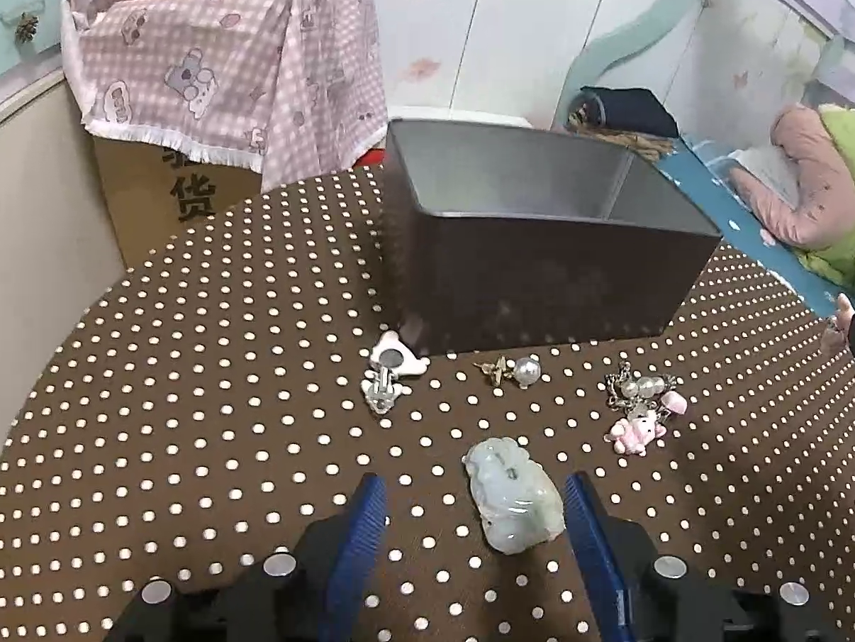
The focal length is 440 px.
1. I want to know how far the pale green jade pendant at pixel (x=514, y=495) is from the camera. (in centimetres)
13.6 cm
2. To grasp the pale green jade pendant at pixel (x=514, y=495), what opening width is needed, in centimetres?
2.6 cm
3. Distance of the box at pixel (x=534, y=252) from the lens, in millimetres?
155 mm
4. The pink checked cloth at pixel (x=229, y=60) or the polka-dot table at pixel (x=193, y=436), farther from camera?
The pink checked cloth
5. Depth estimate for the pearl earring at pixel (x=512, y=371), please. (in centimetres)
18.3 cm
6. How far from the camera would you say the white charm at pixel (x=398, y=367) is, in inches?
6.8 in
